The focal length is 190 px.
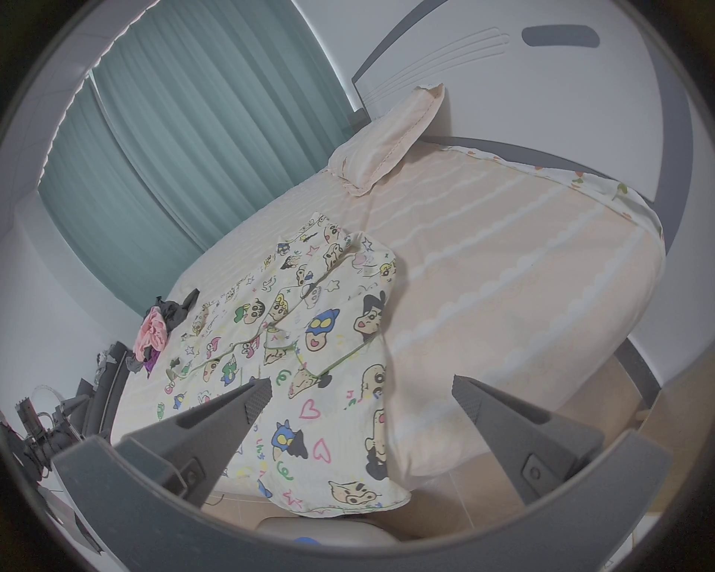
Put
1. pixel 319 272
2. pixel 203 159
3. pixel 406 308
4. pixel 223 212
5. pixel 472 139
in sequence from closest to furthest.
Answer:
pixel 406 308 → pixel 319 272 → pixel 472 139 → pixel 203 159 → pixel 223 212

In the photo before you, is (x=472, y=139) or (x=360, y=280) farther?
(x=472, y=139)

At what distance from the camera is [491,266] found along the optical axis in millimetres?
202

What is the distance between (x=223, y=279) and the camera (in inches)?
23.20

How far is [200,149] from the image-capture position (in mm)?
1030

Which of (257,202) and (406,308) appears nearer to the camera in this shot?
(406,308)

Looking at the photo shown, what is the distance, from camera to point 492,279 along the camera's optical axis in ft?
0.63

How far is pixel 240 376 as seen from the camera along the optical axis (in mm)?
250

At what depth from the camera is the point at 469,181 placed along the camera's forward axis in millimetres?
339

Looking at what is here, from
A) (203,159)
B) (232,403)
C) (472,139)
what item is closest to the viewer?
(232,403)

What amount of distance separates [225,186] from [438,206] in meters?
1.68

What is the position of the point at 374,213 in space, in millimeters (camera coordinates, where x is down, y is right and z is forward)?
(-160, 38, 413)

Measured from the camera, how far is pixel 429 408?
145mm

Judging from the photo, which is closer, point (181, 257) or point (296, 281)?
point (296, 281)

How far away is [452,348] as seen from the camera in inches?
6.64

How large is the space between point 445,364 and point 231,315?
40.4 cm

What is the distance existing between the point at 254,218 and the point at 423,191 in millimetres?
1091

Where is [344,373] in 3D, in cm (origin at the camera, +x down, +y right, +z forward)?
(8.9, -1.3, 18.4)

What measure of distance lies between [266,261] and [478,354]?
0.45 meters

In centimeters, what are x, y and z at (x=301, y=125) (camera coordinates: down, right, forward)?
(-125.2, -43.6, 120.9)

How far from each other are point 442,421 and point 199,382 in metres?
0.41

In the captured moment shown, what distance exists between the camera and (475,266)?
0.21 m

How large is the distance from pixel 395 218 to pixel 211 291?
2.090 ft
